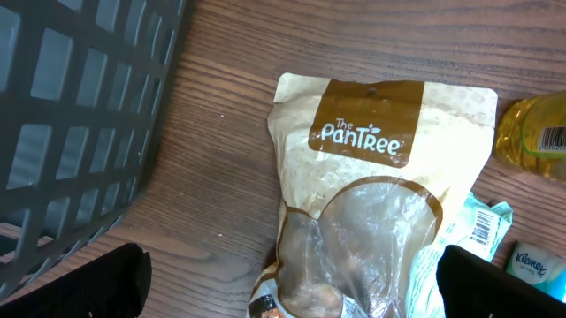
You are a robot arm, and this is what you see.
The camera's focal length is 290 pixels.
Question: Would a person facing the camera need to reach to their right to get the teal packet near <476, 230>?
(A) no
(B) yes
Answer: A

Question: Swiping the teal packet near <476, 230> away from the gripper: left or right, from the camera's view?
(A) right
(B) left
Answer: A

